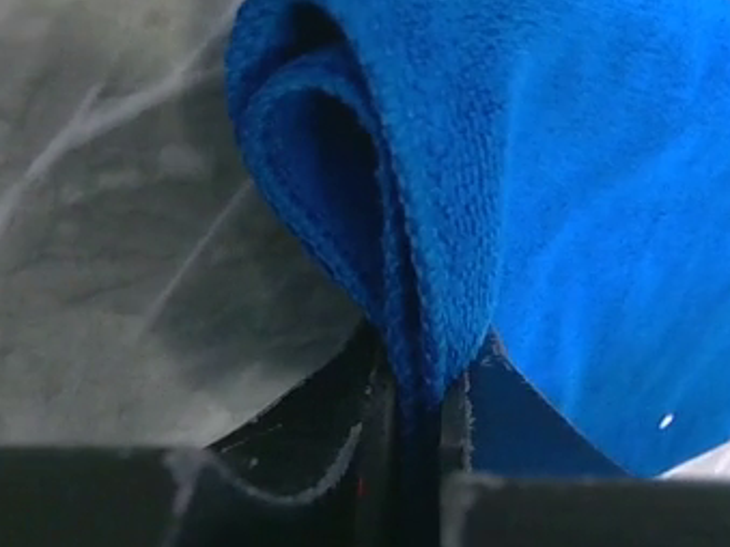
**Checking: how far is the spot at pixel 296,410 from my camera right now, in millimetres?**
93 mm

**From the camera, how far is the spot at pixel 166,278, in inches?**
5.4 in

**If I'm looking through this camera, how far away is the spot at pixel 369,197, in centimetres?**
12.9 cm

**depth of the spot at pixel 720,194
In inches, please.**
8.3 in

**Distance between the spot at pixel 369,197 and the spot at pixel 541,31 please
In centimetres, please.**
4.0 cm

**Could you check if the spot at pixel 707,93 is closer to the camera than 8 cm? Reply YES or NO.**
NO

